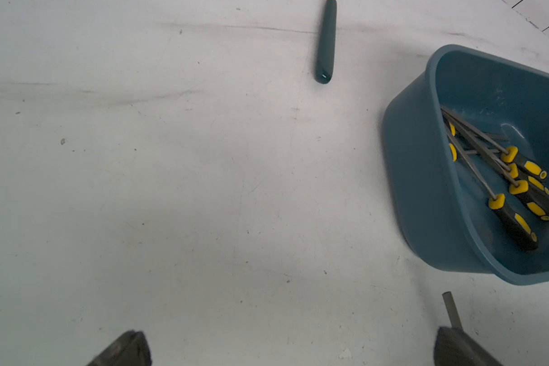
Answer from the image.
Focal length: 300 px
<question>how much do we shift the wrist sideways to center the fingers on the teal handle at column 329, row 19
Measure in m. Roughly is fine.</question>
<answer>Right: 0.04 meters.</answer>
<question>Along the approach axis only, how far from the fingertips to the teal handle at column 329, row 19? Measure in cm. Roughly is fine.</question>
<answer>Roughly 23 centimeters.</answer>
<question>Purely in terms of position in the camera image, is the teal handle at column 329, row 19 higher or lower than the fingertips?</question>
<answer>Higher.</answer>
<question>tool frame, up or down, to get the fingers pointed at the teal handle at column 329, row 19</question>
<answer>Up.</answer>
